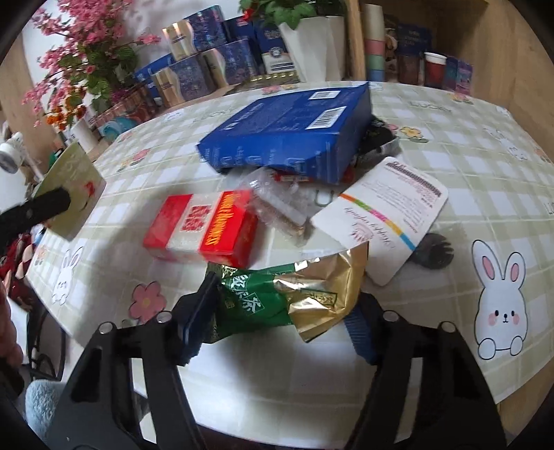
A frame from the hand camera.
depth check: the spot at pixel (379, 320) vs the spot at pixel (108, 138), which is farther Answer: the spot at pixel (108, 138)
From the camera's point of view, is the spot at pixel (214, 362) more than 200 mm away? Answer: no
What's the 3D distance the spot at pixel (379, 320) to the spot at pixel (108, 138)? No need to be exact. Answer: 957 mm
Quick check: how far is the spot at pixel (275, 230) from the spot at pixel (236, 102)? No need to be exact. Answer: 354 mm
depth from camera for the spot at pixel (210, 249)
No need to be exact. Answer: 131 mm
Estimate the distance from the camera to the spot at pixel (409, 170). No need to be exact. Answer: 156 mm
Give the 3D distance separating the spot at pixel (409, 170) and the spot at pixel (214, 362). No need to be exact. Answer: 207 mm
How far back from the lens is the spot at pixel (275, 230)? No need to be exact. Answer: 161 mm
